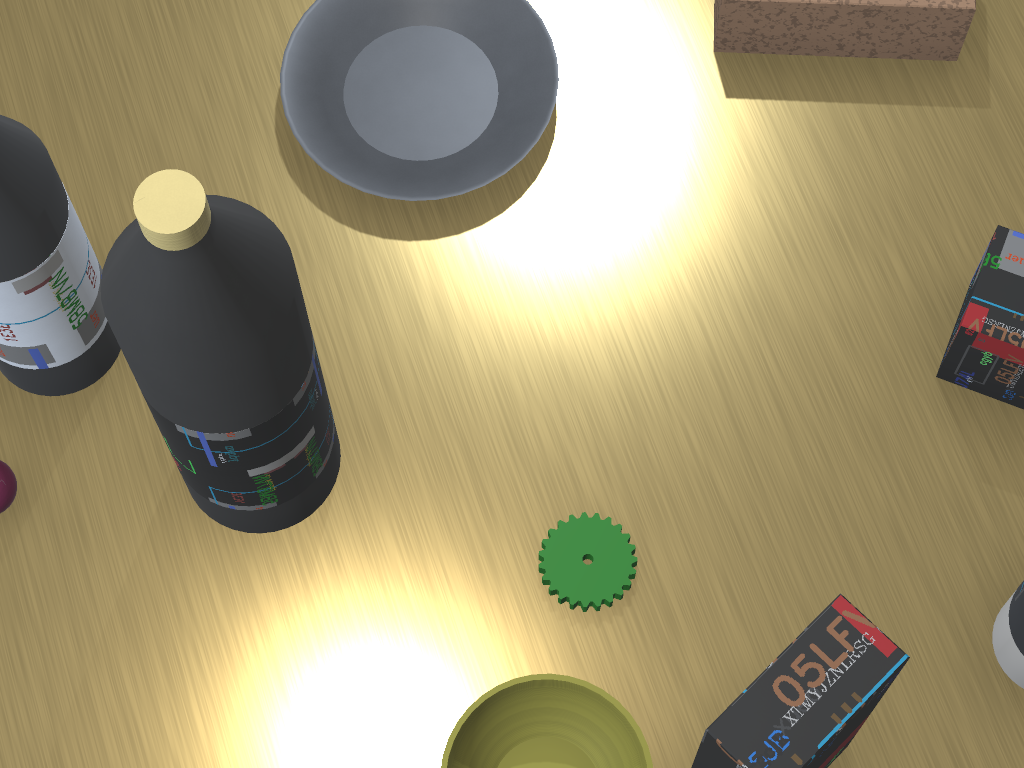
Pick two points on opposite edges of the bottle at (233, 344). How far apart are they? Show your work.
Physical size ≈ 8.6 cm
Edge pixels: (140, 389), (306, 310)
Size in the image = sqrt((306 - 140)^2 + (389 - 310)^2) = 184 px
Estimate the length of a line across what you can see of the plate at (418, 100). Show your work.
Physical size ≈ 16.0 cm
Edge pixels: (282, 100), (555, 100)
Size in the image = 555 - 282 = 273 px
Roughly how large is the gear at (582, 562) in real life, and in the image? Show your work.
Physical size ≈ 5.1 cm
Edge pixels: (541, 562), (636, 562)
Size in the image = 636 - 541 = 95 px
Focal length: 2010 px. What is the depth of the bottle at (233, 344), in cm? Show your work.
Depth = focal length * physical size / size in the image = 2010 * 8.6 / 184 = 93.9 cm
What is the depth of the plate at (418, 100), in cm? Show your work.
Depth = focal length * physical size / size in the image = 2010 * 16.0 / 273 = 117.8 cm
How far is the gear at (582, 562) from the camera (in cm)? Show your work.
Depth = focal length * physical size / size in the image = 2010 * 5.1 / 95 = 107.9 cm
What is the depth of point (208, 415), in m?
0.94
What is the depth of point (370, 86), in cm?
120.5
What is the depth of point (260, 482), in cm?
103.0
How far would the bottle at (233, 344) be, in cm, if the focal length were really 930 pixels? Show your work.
Depth = focal length * physical size / size in the image = 930 * 8.6 / 184 = 43.5 cm
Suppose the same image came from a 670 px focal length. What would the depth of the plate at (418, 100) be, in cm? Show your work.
Depth = focal length * physical size / size in the image = 670 * 16.0 / 273 = 39.3 cm
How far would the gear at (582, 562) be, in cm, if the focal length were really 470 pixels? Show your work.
Depth = focal length * physical size / size in the image = 470 * 5.1 / 95 = 25.2 cm
